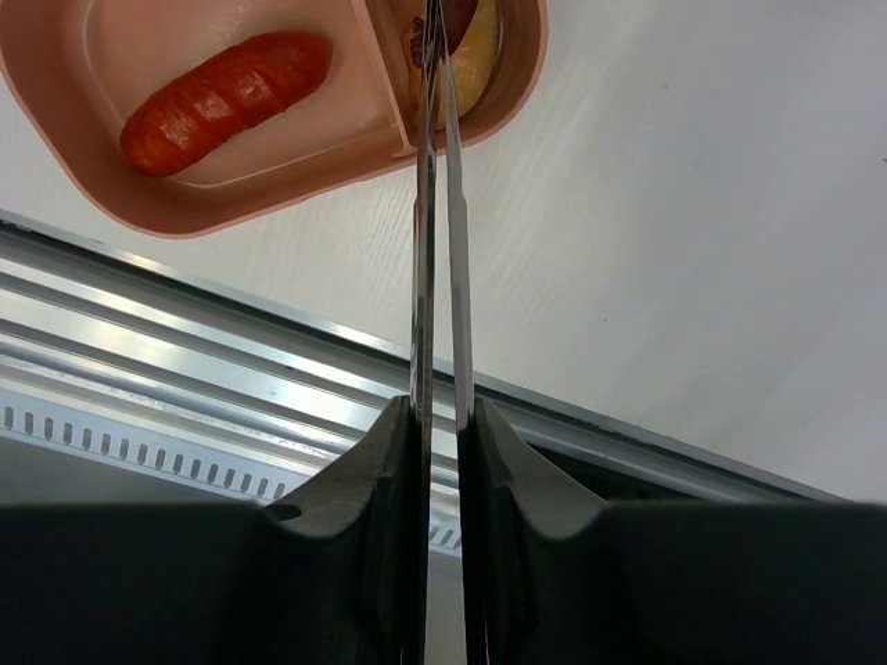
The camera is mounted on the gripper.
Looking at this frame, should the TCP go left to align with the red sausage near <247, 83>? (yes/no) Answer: yes
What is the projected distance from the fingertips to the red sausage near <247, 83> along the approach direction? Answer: Approx. 12.0 centimetres.
